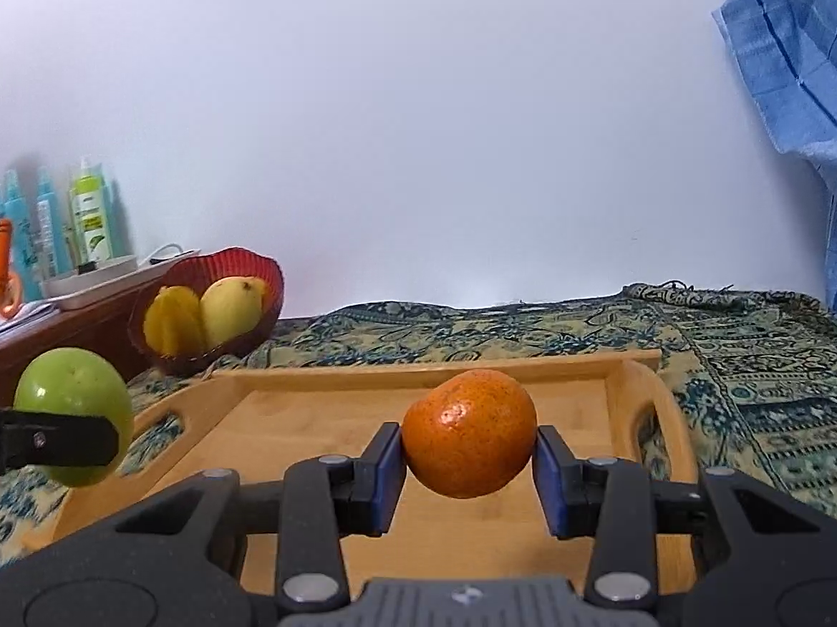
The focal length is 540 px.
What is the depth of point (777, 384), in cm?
35.5
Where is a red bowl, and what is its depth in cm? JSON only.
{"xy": [198, 274], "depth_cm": 70.8}
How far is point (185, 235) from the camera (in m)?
0.846
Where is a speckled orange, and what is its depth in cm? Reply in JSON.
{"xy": [469, 436], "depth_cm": 12.7}
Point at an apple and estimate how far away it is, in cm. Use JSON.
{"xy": [67, 381], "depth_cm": 16.6}
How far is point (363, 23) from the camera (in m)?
0.699
